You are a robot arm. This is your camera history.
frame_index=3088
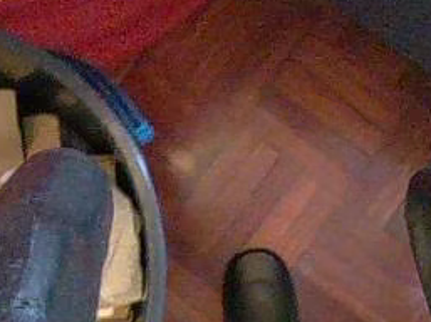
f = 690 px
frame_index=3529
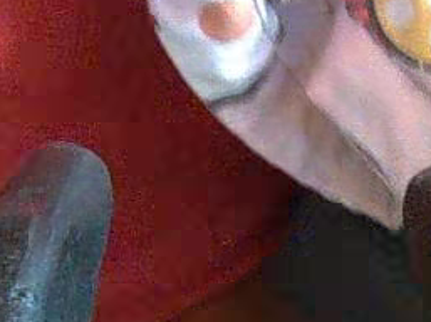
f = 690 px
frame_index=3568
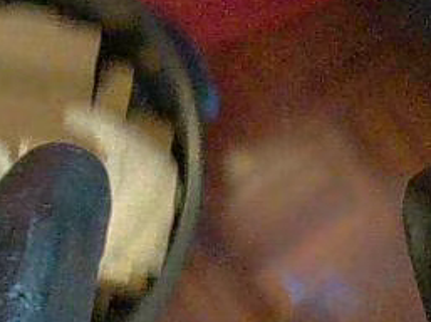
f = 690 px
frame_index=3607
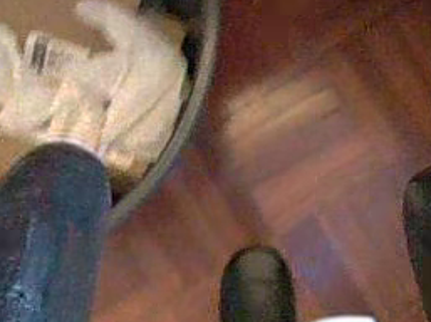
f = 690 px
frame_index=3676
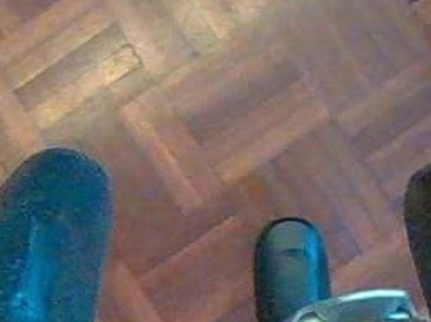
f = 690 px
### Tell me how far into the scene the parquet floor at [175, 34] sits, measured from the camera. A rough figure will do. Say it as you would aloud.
twenty-six inches

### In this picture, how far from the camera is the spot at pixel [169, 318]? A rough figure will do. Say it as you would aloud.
twenty-six inches

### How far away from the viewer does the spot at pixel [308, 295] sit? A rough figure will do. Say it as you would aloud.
twenty-four inches

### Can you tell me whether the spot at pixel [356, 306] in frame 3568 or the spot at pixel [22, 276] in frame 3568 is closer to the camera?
the spot at pixel [22, 276] in frame 3568

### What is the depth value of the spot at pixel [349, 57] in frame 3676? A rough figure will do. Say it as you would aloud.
twenty-six inches

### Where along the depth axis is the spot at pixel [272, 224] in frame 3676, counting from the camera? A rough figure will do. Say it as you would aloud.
twenty-six inches

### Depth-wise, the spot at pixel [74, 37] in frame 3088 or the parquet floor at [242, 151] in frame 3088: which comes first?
the spot at pixel [74, 37] in frame 3088

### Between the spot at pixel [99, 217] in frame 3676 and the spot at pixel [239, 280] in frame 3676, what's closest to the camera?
the spot at pixel [99, 217] in frame 3676

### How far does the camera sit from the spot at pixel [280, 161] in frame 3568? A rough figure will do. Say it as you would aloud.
twenty-six inches

